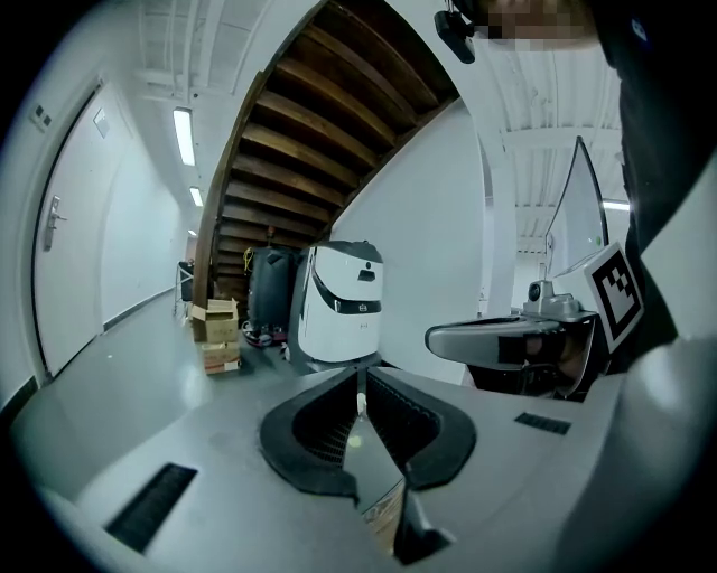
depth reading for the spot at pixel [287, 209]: 1571 millimetres
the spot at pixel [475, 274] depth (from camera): 983 millimetres
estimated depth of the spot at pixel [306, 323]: 1142 millimetres
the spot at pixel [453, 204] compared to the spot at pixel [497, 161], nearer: the spot at pixel [453, 204]
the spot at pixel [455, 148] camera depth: 1051 millimetres
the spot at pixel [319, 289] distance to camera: 1103 millimetres
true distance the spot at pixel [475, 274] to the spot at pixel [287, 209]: 1782 millimetres
